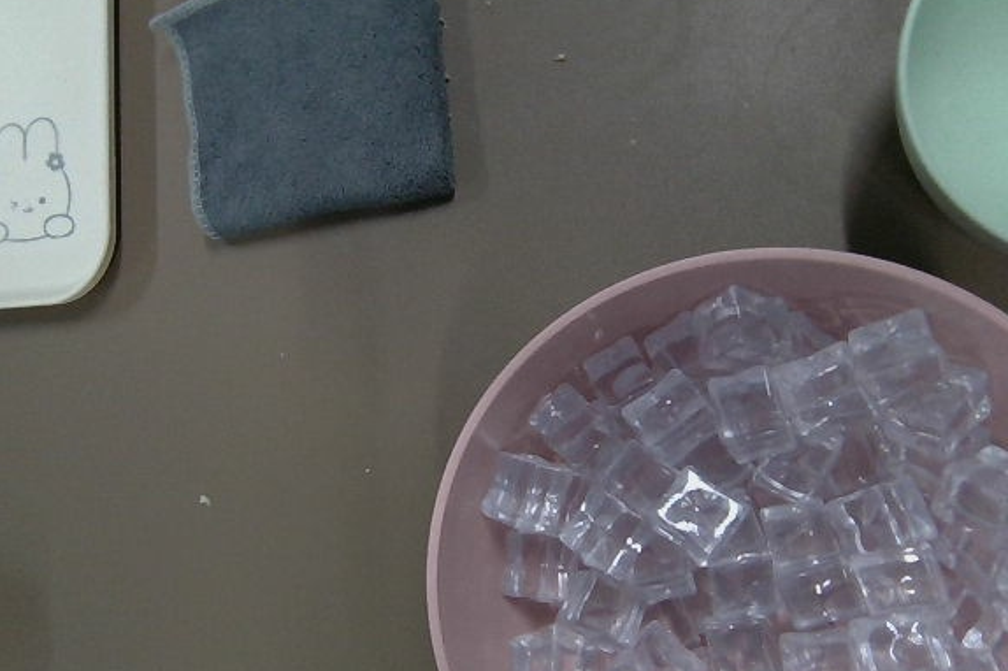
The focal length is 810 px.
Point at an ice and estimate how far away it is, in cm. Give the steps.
Position in the image: (756, 431)
Edges: (739, 373), (764, 457)
Size in the image = sqrt((764 - 739)^2 + (457 - 373)^2) = 88 px
Actual size ≈ 2.9 cm
Distance from the camera = focal length * actual size / size in the image = 810 * 2.9 / 88 = 26.7 cm
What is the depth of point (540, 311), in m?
0.348
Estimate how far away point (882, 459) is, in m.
0.265
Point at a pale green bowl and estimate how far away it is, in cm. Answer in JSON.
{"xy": [956, 32], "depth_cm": 28.6}
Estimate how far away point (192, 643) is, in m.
0.387
